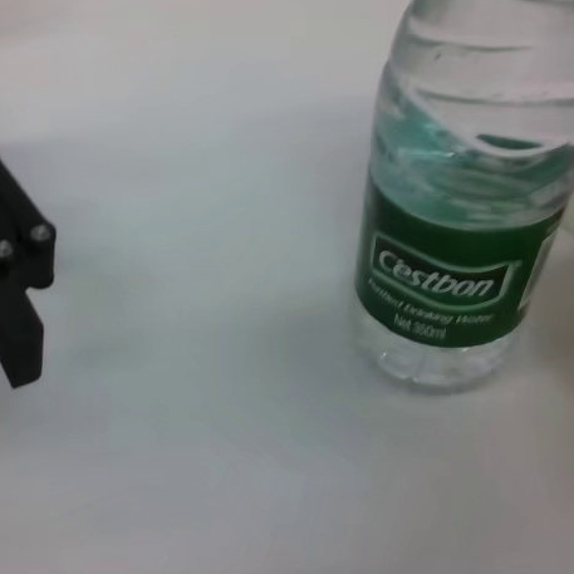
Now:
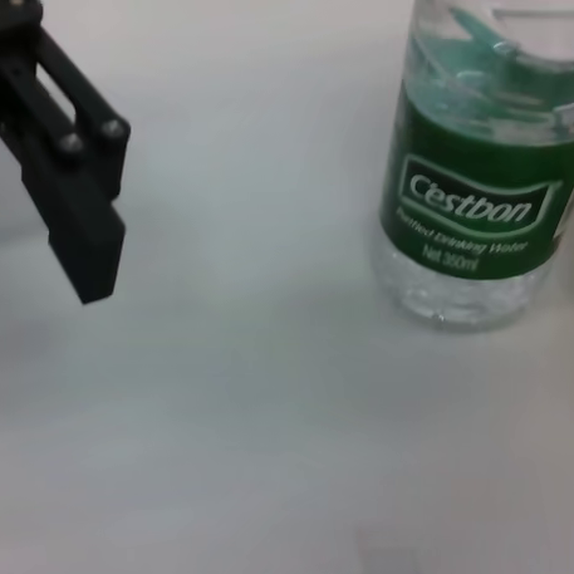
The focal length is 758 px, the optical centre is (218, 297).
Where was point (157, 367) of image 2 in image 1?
[140, 428]
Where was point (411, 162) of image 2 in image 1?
[379, 239]
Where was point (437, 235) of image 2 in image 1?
[406, 306]
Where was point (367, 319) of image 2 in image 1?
[344, 380]
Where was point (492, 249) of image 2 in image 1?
[459, 320]
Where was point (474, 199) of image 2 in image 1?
[438, 275]
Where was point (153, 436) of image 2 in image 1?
[134, 499]
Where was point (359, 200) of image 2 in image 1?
[339, 259]
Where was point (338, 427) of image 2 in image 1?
[313, 490]
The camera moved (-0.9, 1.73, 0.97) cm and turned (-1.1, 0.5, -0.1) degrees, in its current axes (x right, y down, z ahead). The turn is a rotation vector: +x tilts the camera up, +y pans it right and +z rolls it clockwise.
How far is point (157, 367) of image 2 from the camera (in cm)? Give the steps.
Same point in image 1: (140, 428)
Lens distortion: small
Without the rotation = (140, 428) rotated by (1.1, -0.5, 0.1) degrees = (133, 413)
Disparity in y = 413 − 367 = 46 px
Pixels from centre = 413 − 297 = 116 px
Depth = (focal length × move down − pixels from centre × move ahead) ÷ disparity = (758 × 1.73 − 116 × 0.97) ÷ 46 = (1311.34 − 112.52) ÷ 46 = 1198.82 ÷ 46 = 26.1 cm
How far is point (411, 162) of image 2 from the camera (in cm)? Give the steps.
Same point in image 1: (379, 239)
Lens distortion: small
Without the rotation = (379, 239) rotated by (1.1, -0.5, 0.1) degrees = (372, 225)
Disparity in y = 225 − 162 = 63 px
Pixels from centre = 225 − 297 = -72 px
Depth = (focal length × move down − pixels from centre × move ahead) ÷ disparity = (758 × 1.73 − (-72) × 0.97) ÷ 63 = (1311.34 − (-69.84)) ÷ 63 = 1381.18 ÷ 63 = 21.9 cm
